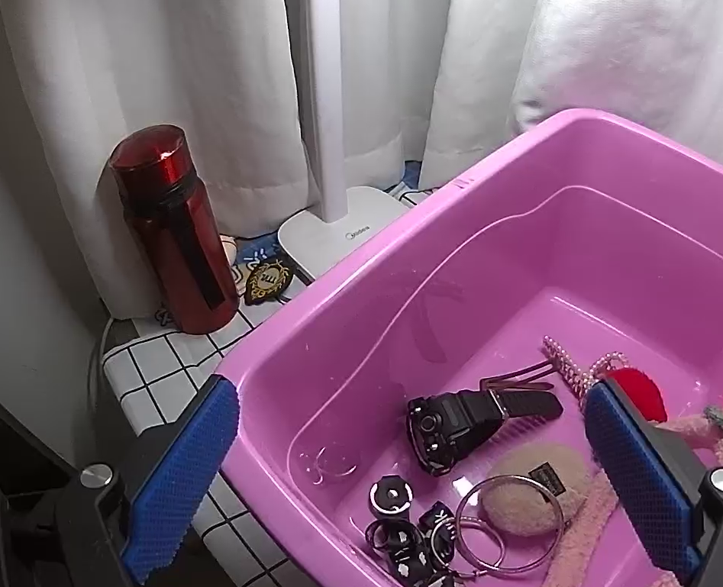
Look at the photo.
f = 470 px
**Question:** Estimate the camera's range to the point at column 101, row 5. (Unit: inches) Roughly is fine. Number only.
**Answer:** 11

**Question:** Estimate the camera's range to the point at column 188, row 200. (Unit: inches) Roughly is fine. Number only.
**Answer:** 13

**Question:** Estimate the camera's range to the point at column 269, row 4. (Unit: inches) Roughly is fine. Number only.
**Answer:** 12

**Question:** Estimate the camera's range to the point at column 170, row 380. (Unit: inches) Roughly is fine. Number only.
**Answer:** 15

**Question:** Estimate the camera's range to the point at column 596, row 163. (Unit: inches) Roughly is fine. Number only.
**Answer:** 13

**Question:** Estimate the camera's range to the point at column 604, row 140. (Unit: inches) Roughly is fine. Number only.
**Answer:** 12

